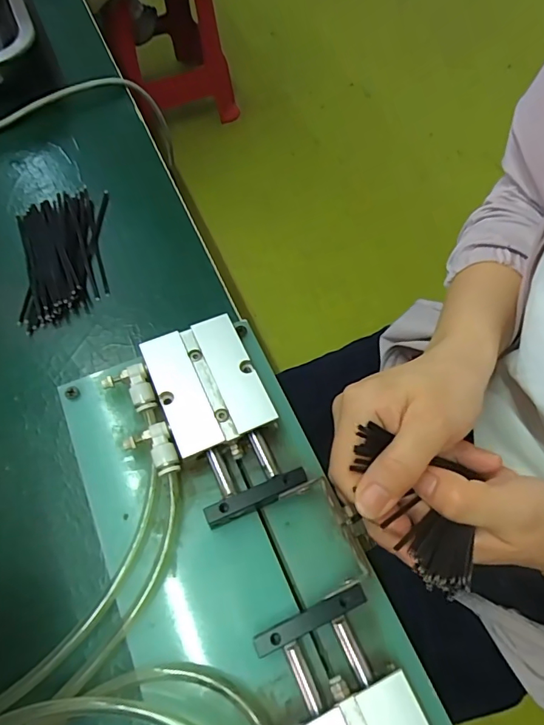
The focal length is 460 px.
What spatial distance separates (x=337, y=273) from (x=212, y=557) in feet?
3.710

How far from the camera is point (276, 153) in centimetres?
139.6

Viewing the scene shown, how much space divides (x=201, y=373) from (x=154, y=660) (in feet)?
0.458

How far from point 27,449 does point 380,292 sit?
1.128 meters

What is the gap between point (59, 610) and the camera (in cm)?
23.3

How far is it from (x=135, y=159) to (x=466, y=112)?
1.779 m

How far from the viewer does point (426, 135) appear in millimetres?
1494

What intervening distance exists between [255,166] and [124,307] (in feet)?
3.829

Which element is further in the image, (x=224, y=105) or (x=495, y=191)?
(x=224, y=105)

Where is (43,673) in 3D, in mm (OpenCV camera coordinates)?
(-103, 140, 208)

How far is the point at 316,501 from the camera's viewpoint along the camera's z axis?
0.808ft

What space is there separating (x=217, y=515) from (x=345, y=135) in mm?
1514

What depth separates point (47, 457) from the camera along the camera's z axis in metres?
0.268

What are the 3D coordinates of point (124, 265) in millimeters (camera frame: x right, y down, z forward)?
(-104, -68, 327)

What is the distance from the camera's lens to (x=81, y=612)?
0.764 feet

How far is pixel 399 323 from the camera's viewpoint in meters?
0.491

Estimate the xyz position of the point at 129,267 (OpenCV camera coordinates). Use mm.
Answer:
(-101, -67, 326)

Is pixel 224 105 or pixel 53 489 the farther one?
pixel 224 105

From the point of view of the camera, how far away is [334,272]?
128.4cm

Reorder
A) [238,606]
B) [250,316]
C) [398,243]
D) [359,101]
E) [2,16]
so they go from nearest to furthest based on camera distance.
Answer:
[238,606] < [2,16] < [250,316] < [398,243] < [359,101]

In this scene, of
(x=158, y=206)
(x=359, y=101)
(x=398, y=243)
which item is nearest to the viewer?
(x=158, y=206)

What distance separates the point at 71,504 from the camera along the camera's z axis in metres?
0.256

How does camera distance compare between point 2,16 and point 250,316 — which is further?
point 250,316
